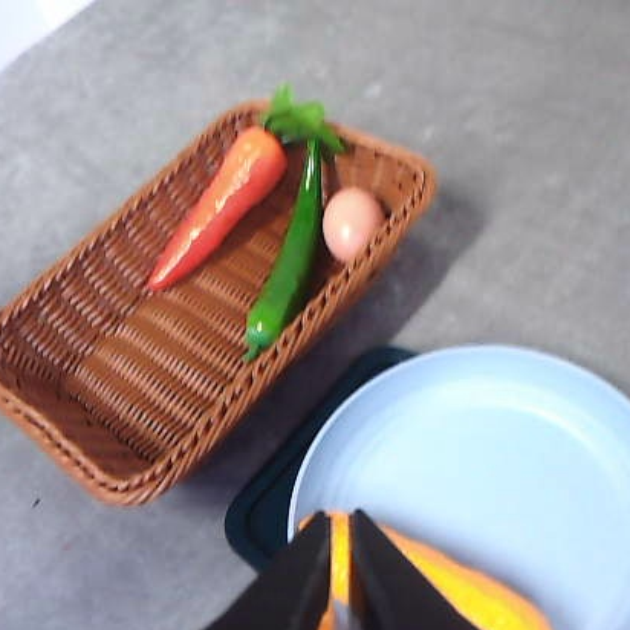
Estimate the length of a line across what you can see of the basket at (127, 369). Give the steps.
True size: about 29.4 cm
Edge pixels: (42, 447), (346, 127)
Size in the image = sqrt((346 - 42)^2 + (447 - 127)^2) = 441 px
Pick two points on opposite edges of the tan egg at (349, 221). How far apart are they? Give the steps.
True size: about 5.0 cm
Edge pixels: (329, 252), (369, 192)
Size in the image = sqrt((369 - 329)^2 + (252 - 192)^2) = 72 px
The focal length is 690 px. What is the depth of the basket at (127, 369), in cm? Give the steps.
Distance = focal length * true size / size in the image = 690 * 29.4 / 441 = 46.0 cm
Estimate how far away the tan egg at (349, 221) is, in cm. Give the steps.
Distance = focal length * true size / size in the image = 690 * 5.0 / 72 = 47.9 cm
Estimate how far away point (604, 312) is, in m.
0.440
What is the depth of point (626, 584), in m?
0.339
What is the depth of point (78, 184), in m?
0.635
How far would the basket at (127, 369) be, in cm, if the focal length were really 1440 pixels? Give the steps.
Distance = focal length * true size / size in the image = 1440 * 29.4 / 441 = 96.0 cm
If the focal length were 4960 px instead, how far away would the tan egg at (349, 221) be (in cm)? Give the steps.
Distance = focal length * true size / size in the image = 4960 * 5.0 / 72 = 344.4 cm
